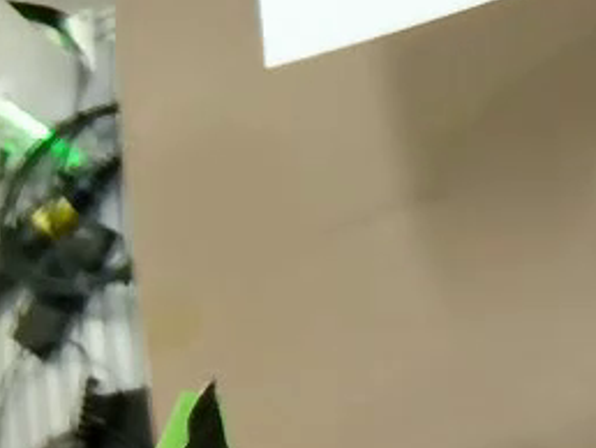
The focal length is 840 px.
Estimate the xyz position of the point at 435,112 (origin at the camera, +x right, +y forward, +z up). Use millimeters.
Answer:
(94, 567, 77)

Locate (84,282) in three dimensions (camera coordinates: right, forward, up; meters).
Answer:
(-0.211, 0.804, -0.059)

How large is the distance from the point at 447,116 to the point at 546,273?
0.457ft

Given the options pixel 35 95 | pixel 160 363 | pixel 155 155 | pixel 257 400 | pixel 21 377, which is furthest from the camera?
pixel 35 95

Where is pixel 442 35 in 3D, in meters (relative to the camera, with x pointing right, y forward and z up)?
(0.104, 0.594, 0.138)

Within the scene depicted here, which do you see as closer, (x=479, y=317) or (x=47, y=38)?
(x=479, y=317)

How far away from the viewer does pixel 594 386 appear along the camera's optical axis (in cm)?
43.9

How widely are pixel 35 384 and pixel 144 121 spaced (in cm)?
30.6

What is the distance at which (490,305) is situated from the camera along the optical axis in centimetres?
48.8

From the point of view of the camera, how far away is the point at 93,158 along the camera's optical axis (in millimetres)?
906

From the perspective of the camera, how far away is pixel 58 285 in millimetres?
818

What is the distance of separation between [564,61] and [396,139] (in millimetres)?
129

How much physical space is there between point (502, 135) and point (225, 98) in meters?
0.24

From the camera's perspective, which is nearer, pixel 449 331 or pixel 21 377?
pixel 449 331

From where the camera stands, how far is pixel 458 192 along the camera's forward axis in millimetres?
531

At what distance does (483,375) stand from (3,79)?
0.64 m

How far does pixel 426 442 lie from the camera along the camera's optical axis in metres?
0.47

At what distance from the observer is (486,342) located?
1.573ft

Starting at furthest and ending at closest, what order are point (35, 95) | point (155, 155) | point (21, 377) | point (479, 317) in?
point (35, 95) → point (21, 377) → point (155, 155) → point (479, 317)

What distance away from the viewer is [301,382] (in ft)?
1.72

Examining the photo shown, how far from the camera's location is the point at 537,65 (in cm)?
54.6

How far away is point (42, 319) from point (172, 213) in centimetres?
27.6
